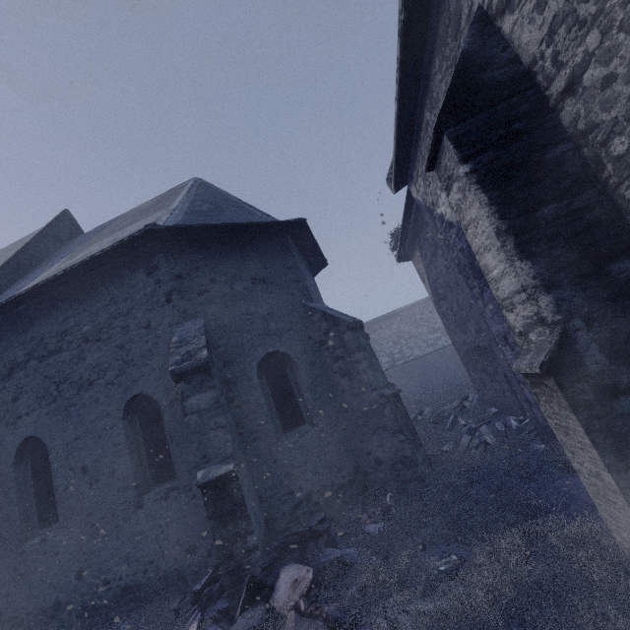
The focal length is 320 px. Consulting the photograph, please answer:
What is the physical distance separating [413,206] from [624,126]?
27.4 ft

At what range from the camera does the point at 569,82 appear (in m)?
2.76

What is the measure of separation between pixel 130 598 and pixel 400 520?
5374 millimetres

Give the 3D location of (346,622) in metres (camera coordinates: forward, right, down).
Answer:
(3.57, 0.35, 3.48)

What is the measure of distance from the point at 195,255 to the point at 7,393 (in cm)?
549

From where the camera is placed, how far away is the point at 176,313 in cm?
689

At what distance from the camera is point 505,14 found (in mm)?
3109

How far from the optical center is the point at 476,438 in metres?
7.59

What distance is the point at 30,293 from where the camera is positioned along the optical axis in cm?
730

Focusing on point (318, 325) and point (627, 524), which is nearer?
point (627, 524)

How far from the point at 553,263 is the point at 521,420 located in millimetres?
7571

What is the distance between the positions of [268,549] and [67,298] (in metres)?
7.12

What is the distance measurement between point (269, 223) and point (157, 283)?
307cm

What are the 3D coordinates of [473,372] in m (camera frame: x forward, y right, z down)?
(11.66, 5.88, 2.13)

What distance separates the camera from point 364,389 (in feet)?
23.8

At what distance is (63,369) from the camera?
23.7ft

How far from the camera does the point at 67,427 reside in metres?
6.95

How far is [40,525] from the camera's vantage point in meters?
6.88

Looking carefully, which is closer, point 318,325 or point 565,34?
point 565,34

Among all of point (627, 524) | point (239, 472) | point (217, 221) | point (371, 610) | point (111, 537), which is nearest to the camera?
point (627, 524)

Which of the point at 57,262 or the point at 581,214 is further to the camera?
the point at 57,262

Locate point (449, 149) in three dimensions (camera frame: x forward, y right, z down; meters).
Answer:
(3.24, 1.38, -1.71)

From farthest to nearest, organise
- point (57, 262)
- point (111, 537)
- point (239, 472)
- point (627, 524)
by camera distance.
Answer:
point (57, 262) → point (111, 537) → point (239, 472) → point (627, 524)
